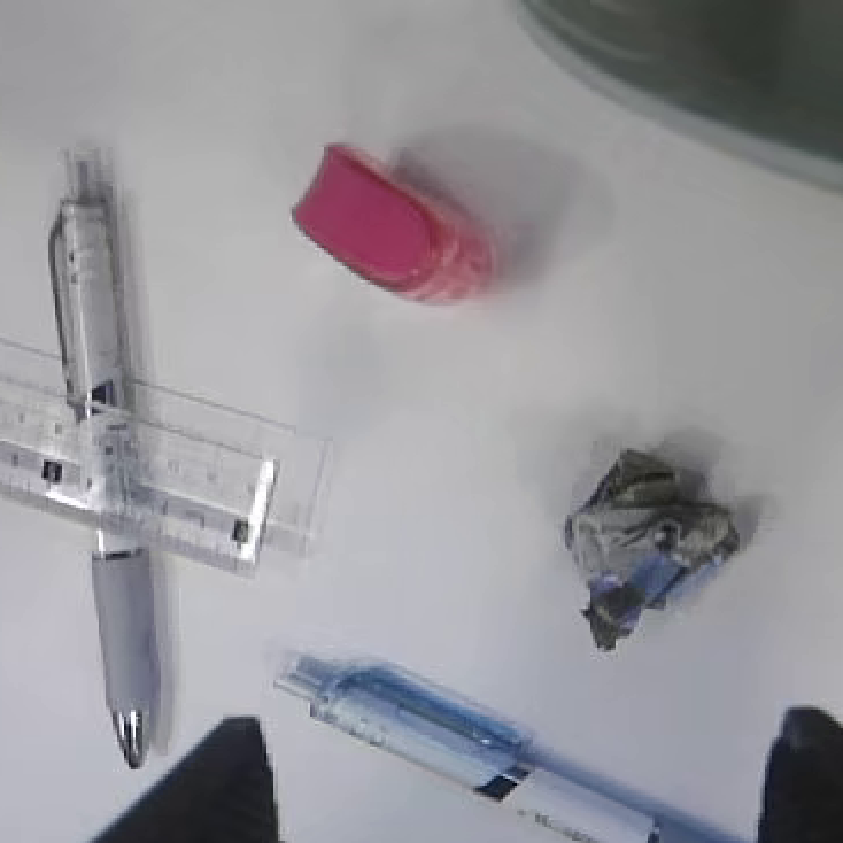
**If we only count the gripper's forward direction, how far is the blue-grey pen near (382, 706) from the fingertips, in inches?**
approx. 4.7 inches

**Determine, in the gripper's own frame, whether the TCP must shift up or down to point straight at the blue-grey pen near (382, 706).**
down

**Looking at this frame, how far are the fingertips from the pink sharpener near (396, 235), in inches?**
approx. 4.9 inches

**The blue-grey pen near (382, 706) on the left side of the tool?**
yes

